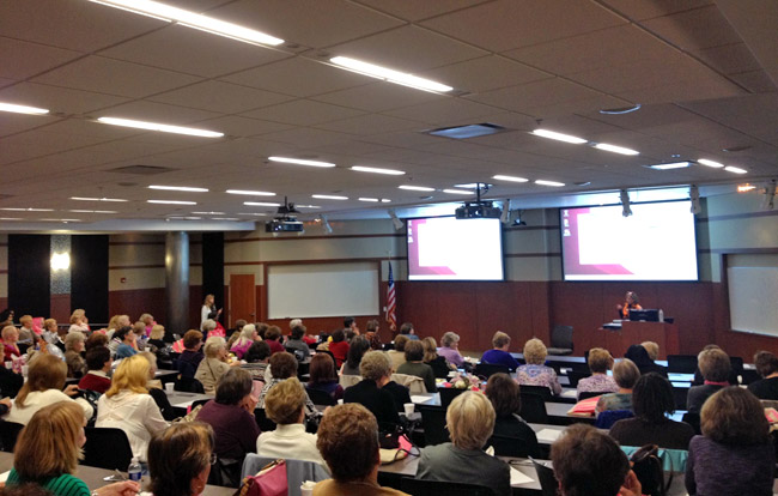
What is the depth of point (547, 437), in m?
4.586
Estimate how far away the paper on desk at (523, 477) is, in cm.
358.2
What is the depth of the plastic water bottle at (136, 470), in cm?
354.9
